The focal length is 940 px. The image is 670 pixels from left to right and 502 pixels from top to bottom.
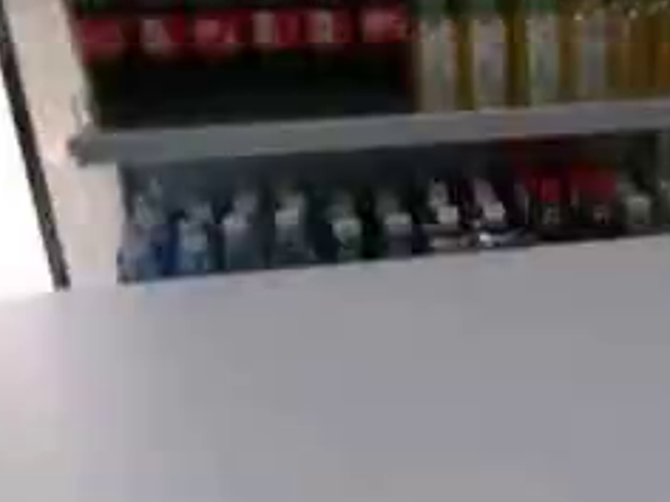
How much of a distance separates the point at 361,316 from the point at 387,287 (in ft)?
0.127

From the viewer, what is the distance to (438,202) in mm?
1426

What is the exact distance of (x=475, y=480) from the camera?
35.2 centimetres

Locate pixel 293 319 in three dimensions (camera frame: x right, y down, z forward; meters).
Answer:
(-0.021, 0.038, 0.522)

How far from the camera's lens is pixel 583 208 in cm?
135.9

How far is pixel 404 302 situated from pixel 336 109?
82.5 cm

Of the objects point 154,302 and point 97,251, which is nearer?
point 154,302

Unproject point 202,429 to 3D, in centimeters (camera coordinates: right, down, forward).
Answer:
(-5.5, 7.8, 41.8)

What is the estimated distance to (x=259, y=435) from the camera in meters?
0.407

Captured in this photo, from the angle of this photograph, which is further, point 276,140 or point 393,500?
point 276,140

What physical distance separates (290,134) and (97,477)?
0.956 meters

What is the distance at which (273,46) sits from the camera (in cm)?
129.8

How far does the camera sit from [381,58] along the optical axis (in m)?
1.320

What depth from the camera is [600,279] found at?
53.1cm

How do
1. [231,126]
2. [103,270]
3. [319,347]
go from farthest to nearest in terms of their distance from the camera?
[103,270] > [231,126] > [319,347]

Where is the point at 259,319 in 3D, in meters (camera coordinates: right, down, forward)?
(-0.039, 0.038, 0.526)

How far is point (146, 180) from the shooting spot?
1.631 metres

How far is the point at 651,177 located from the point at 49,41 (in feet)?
3.257

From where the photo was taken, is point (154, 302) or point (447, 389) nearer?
point (447, 389)

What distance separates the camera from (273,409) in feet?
1.401

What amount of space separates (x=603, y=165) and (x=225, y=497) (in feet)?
4.085

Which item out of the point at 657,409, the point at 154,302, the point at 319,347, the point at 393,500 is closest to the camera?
the point at 393,500

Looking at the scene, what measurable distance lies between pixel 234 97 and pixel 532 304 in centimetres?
89.8
